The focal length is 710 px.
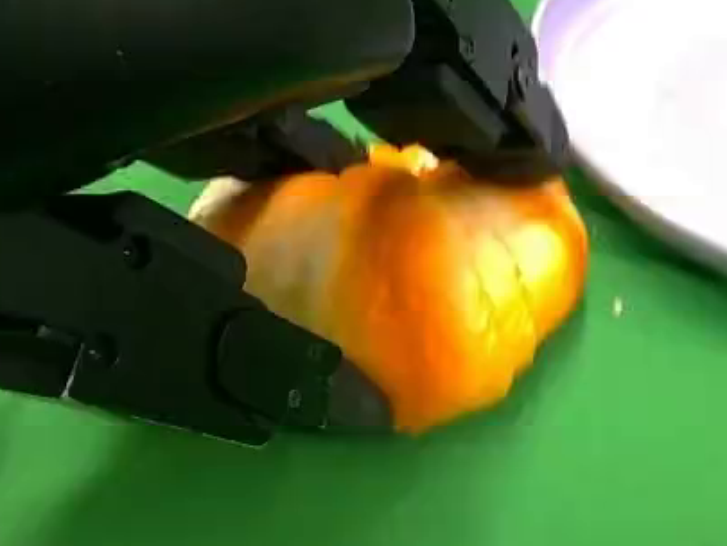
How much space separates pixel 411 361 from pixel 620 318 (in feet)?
0.236

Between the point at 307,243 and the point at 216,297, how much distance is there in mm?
45

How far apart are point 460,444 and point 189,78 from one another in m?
0.116

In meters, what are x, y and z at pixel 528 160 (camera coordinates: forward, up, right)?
(0.142, 0.023, 0.034)

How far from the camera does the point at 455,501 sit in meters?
0.151

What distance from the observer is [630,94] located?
0.225 m

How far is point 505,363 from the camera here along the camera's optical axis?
139 mm

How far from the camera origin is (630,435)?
0.157 m

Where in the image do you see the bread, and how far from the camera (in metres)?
(446, 281), 0.133 metres

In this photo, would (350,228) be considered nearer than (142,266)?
No

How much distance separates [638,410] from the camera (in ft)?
0.527

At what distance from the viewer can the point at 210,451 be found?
0.163 meters

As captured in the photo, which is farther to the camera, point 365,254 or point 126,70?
point 365,254

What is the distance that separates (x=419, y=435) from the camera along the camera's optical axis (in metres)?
0.161

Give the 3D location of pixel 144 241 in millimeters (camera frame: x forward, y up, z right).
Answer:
(93, 4, -28)

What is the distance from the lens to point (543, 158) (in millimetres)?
141

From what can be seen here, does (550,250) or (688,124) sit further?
(688,124)
